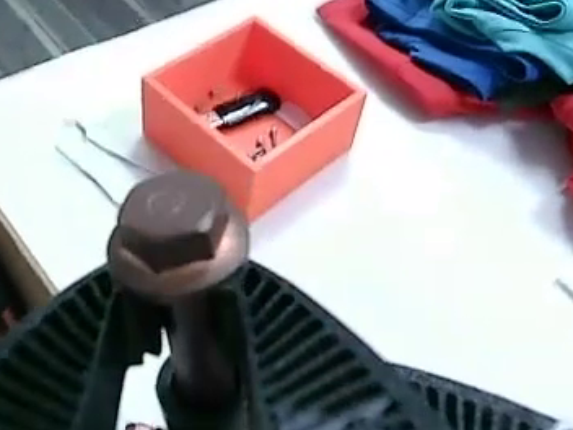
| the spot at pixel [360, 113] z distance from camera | 47cm |
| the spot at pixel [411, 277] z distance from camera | 43cm |
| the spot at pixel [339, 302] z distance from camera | 42cm |
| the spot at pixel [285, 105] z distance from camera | 50cm |
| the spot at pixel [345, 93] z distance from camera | 46cm |
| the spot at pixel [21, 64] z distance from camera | 138cm |
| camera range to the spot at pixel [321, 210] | 45cm |
